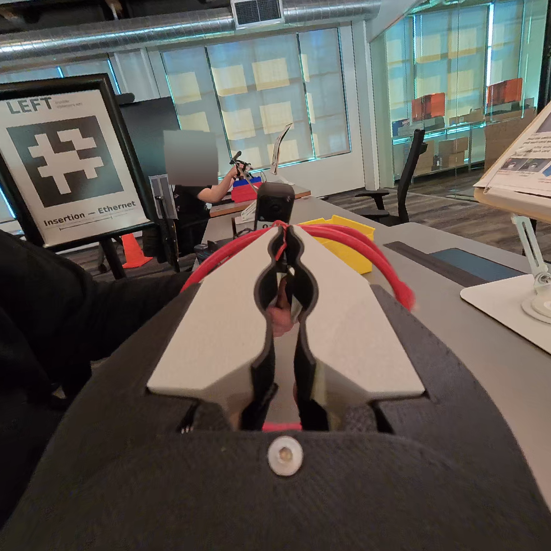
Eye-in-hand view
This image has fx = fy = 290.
what depth is the office chair near 409,173 at
147.7 cm
Ranking the black-and-white marker near 59,159 and the vent grille near 257,10 by distance from the camera, which comes out farther?
the vent grille
Say the depth of the point at 446,365.
7.0 cm
Are the camera and the point at 117,116 more than 30 cm apart?
yes
The point at 496,214 — depth?
292.4 cm
Camera-to-point at 542,10 range?
422.2 cm
distance from camera to the point at 68,530?
4.5 cm
